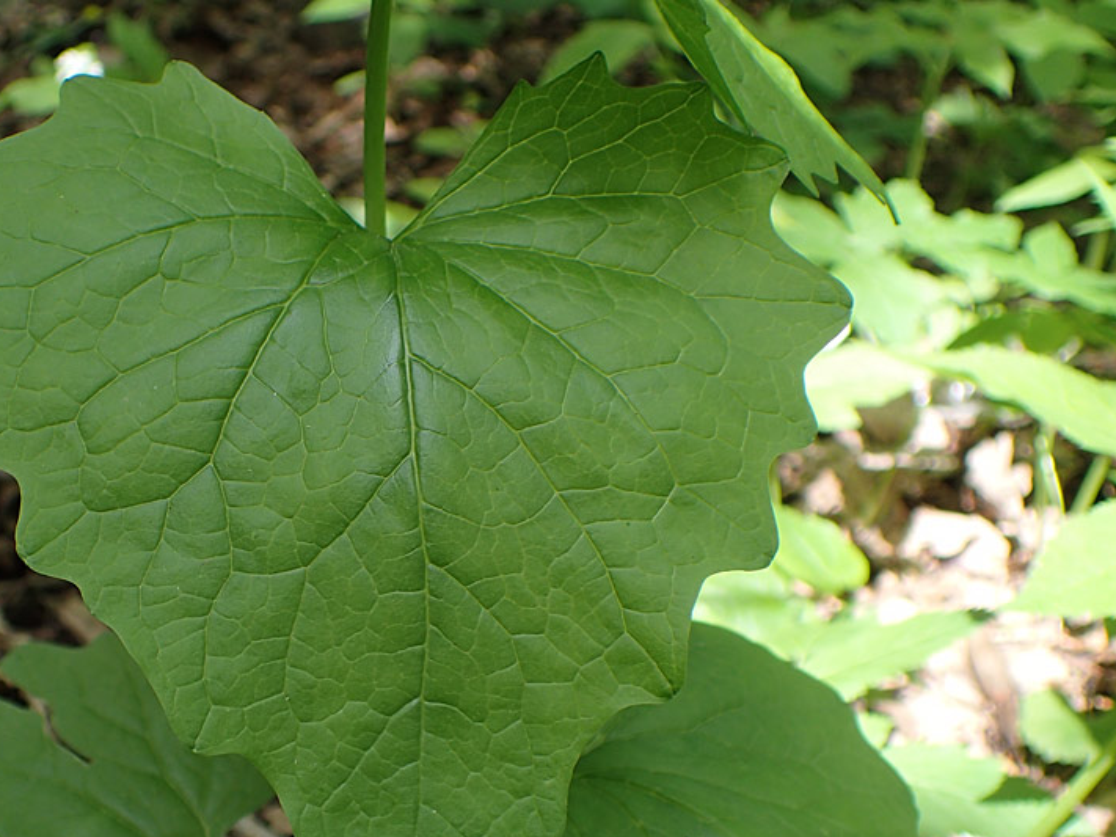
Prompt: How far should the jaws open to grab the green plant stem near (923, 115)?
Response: about 3 mm

